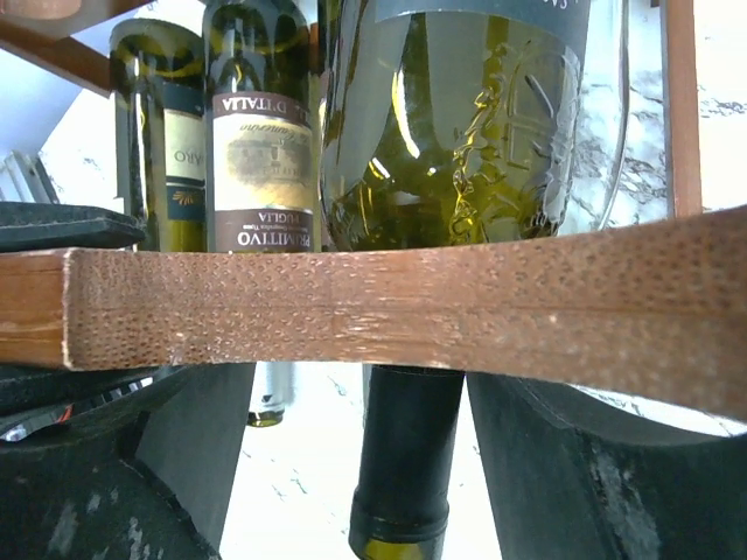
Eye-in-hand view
Relative to my gripper, is the pale yellow-green wine bottle located at [466, 116] on the left or the right? Tell me briefly.
I'm going with right.

State the distance between the gripper fingertips and the wooden rail located at [374, 303]. Round it. Tell me briefly.
Looks like 8 cm.

